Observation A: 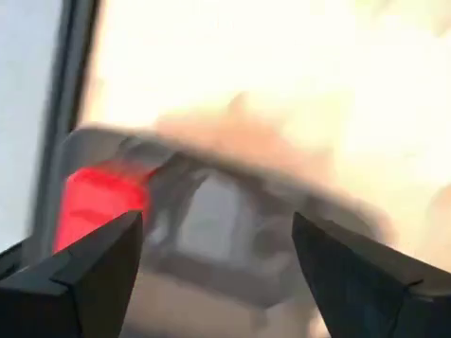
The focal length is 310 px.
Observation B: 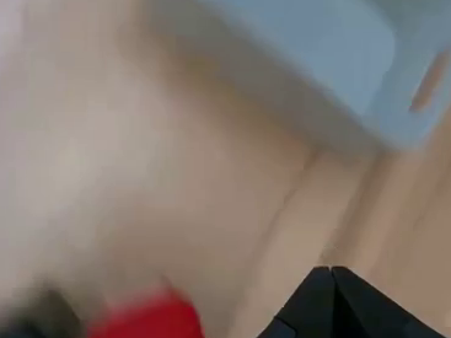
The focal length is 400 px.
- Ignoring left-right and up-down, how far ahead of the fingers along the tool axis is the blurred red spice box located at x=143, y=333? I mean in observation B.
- The remaining forward travel before the fingers are even with the blurred red spice box located at x=143, y=333 is 1.9 inches.
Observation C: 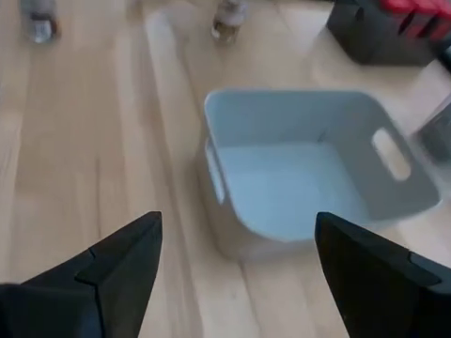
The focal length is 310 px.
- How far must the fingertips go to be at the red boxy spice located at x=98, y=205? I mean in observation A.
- Straight-line range from the fingertips to the red boxy spice located at x=98, y=205: 3.4 inches.
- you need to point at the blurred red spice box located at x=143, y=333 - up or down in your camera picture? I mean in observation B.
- To face the blurred red spice box located at x=143, y=333 head-on, the arm should shift in its camera frame down.
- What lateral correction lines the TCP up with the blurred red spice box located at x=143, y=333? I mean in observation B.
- The side offset from the fingertips to the blurred red spice box located at x=143, y=333 works out to 2.9 inches left.
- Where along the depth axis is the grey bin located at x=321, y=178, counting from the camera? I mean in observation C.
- The distance from the camera to the grey bin located at x=321, y=178 is 13.6 inches.
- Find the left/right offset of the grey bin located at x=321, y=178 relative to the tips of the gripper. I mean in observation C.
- The side offset from the fingertips to the grey bin located at x=321, y=178 works out to 4.5 inches right.
